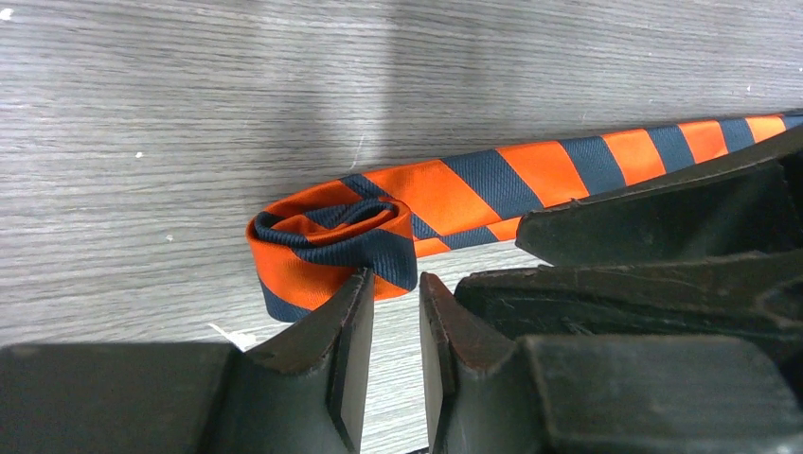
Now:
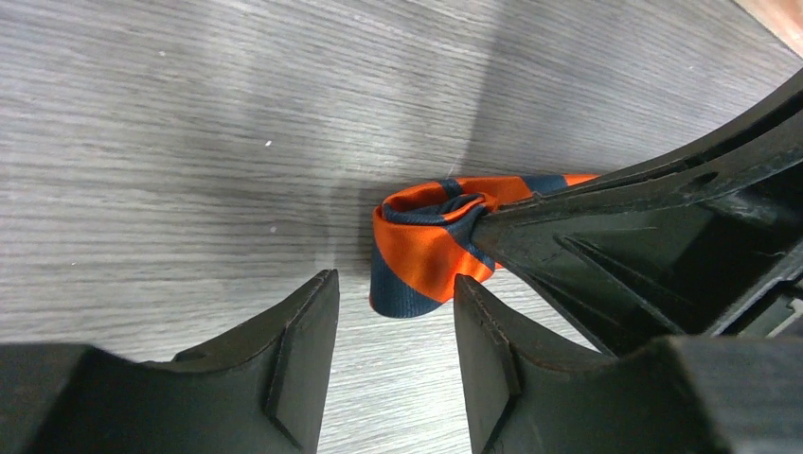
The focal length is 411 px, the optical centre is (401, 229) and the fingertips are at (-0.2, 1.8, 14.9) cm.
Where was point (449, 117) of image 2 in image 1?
[340, 99]
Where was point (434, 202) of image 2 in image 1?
[339, 202]
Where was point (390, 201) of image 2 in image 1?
[275, 210]
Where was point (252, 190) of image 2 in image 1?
[135, 202]
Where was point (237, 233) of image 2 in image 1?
[131, 245]
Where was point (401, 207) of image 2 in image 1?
[295, 212]
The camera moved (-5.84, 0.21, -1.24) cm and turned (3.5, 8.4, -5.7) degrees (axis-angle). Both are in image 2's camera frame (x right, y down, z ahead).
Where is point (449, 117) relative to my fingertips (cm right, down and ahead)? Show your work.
In image 1: (340, 99)
Lens distortion: small
Corrected for the turn = (340, 99) rotated by (-3.5, -8.4, 5.7) degrees = (291, 114)
Disparity in x = 291 - 449 = -158 px
Pixels from centre = 291 - 401 = -110 px
Depth = (focal length * move right - pixels from centre * move ahead) / disparity = (411 * (-5.84) - (-110) * (-1.24)) / (-158) = (-2400.24 - 136.4) / (-158) = -2536.64 / (-158) = 16.1 cm
Right of the camera = (x - centre x) * depth / focal length = (449 - 401) * 16.1 / 411 = 1.9 cm
Down from the camera = (y - centre y) * depth / focal length = (117 - 229) * 16.1 / 411 = -4.4 cm
Offset = (right, down, depth) - fingertips = (1.9, -4.4, 16.1) - (-0.2, 1.8, 14.9) = (2.1, -6.2, 1.2) cm
Would the fingertips close on that exact spot? no
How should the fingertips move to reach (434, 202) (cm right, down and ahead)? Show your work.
In image 1: (339, 202)
Lens distortion: small
Corrected for the turn = (339, 202) rotated by (-3.5, -8.4, 5.7) degrees = (278, 217)
Disparity in x = 278 - 434 = -156 px
Pixels from centre = 278 - 401 = -123 px
Depth = (focal length * move right - pixels from centre * move ahead) / disparity = (411 * (-5.84) - (-123) * (-1.24)) / (-156) = (-2400.24 - 152.52) / (-156) = -2552.76 / (-156) = 16.4 cm
Right of the camera = (x - centre x) * depth / focal length = (434 - 401) * 16.4 / 411 = 1.3 cm
Down from the camera = (y - centre y) * depth / focal length = (202 - 229) * 16.4 / 411 = -1.1 cm
Offset = (right, down, depth) - fingertips = (1.3, -1.1, 16.4) - (-0.2, 1.8, 14.9) = (1.5, -2.9, 1.5) cm
Would the fingertips close on that exact spot? no
